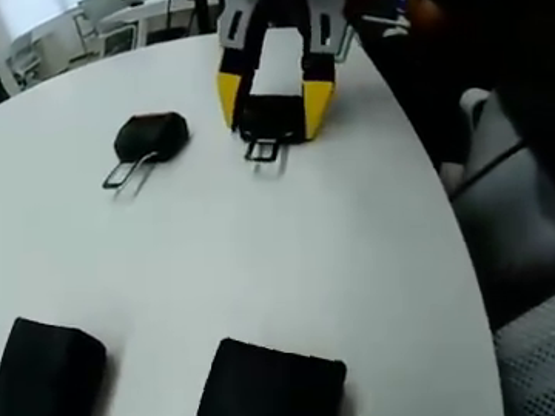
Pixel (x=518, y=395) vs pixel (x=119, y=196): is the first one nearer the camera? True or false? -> true
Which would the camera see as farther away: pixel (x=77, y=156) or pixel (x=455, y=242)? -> That would be pixel (x=77, y=156).
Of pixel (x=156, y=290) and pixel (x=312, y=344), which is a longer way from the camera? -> Pixel (x=156, y=290).
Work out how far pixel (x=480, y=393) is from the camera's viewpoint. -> Somewhere near 11.7 centimetres.
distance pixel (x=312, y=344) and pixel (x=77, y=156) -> Just about 27.3 centimetres.
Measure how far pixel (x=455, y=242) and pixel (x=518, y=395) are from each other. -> Just about 9.8 centimetres.
